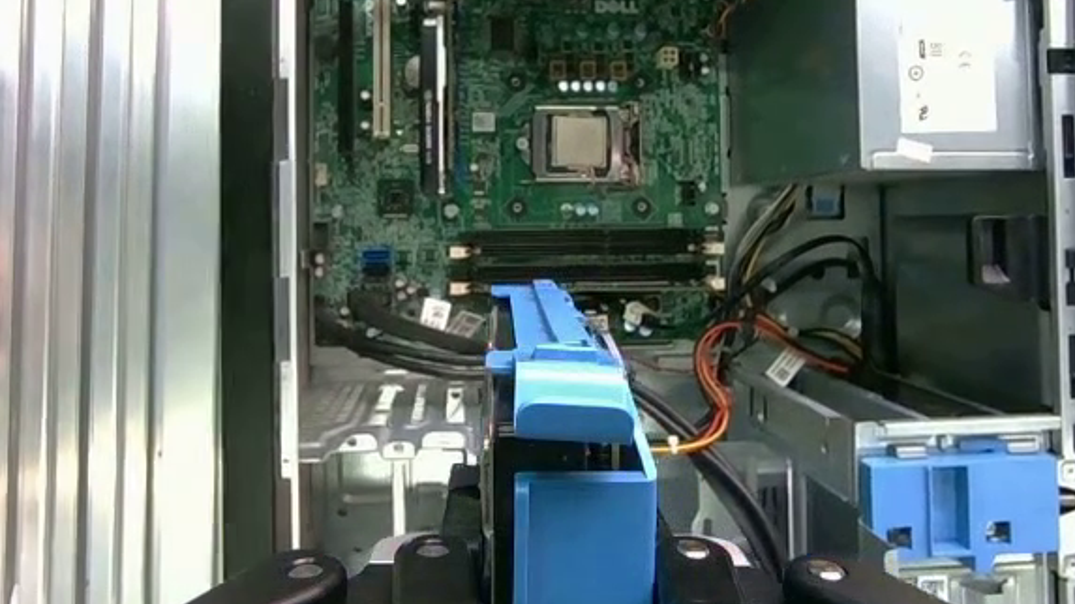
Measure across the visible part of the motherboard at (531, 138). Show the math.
True size ≈ 24.6 cm
Edges: (313, 131), (723, 145)
Size in pixels = √((723 − 313)² + (145 − 131)²) = 410 px
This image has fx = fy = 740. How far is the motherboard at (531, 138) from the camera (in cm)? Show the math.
Distance = focal length × true size ÷ size in pixels = 740 × 24.6 ÷ 410 = 44.4 cm
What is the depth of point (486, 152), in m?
0.440
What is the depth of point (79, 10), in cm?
44.4
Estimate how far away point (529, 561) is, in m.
0.107
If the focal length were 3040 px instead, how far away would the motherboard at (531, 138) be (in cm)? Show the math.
Distance = focal length × true size ÷ size in pixels = 3040 × 24.6 ÷ 410 = 182.4 cm
